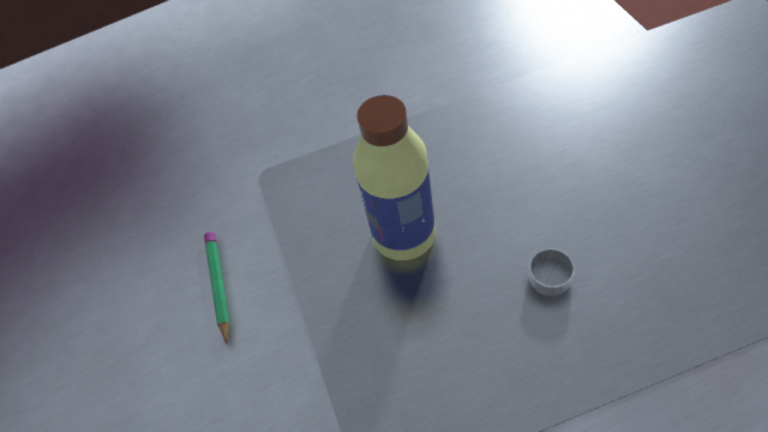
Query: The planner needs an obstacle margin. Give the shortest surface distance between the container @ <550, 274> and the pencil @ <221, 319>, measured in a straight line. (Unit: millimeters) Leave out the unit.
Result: 217
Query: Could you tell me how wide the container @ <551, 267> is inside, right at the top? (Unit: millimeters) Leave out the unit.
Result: 29
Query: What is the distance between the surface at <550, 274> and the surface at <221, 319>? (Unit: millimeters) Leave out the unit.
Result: 237
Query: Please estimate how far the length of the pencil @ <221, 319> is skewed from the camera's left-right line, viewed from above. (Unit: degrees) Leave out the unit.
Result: 75
